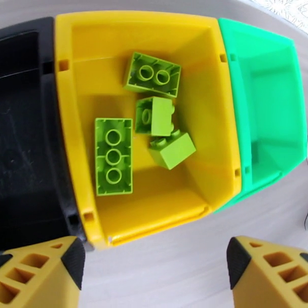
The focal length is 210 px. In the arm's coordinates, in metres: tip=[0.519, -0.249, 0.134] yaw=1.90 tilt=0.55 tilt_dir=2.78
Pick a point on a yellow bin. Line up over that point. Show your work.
Yellow bin: pixel (75, 101)
Going straight down, the gripper lands at: (107, 195)
Gap right in the image ≈ -0.030 m
Gap up in the image ≈ 0.073 m
Image right, in the arm's axes = (cos(yaw), sin(yaw)) = (cos(1.90), sin(1.90)) = (-0.323, 0.946)
Image up, in the arm's axes = (-sin(yaw), cos(yaw)) = (-0.946, -0.323)
Move = gap right × image right + gap up × image up = -0.030 × (-0.323, 0.946) + 0.073 × (-0.946, -0.323) = (-0.059, -0.052) m
Goal = tip + move = (0.519, -0.249) + (-0.059, -0.052) = (0.460, -0.301) m
Length of the move = √((-0.059)² + (-0.052)²) = 0.079 m
Already lined up (within 0.02 m)? 0.079 ≥ 0.02, so no
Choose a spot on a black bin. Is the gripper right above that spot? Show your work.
Black bin: pixel (1, 127)
Going straight down, the gripper lands at: (107, 195)
Gap right in the image ≈ -0.101 m
Gap up in the image ≈ 0.063 m
Image right, in the arm's axes = (cos(yaw), sin(yaw)) = (cos(1.90), sin(1.90)) = (-0.323, 0.946)
Image up, in the arm's axes = (-sin(yaw), cos(yaw)) = (-0.946, -0.323)
Move = gap right × image right + gap up × image up = -0.101 × (-0.323, 0.946) + 0.063 × (-0.946, -0.323) = (-0.027, -0.116) m
Goal = tip + move = (0.519, -0.249) + (-0.027, -0.116) = (0.492, -0.365) m
Length of the move = √((-0.027)² + (-0.116)²) = 0.119 m
Lined up (within 0.02 m)? 0.119 ≥ 0.02, so no
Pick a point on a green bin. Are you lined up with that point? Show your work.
Green bin: pixel (269, 101)
Going straight down, the gripper lands at: (107, 195)
Gap right in the image ≈ 0.189 m
Gap up in the image ≈ 0.099 m
Image right, in the arm's axes = (cos(yaw), sin(yaw)) = (cos(1.90), sin(1.90)) = (-0.323, 0.946)
Image up, in the arm's axes = (-sin(yaw), cos(yaw)) = (-0.946, -0.323)
Move = gap right × image right + gap up × image up = 0.189 × (-0.323, 0.946) + 0.099 × (-0.946, -0.323) = (-0.155, 0.147) m
Goal = tip + move = (0.519, -0.249) + (-0.155, 0.147) = (0.364, -0.102) m
Length of the move = √((-0.155)² + 0.147²) = 0.214 m
Lined up (within 0.02 m)? 0.214 ≥ 0.02, so no
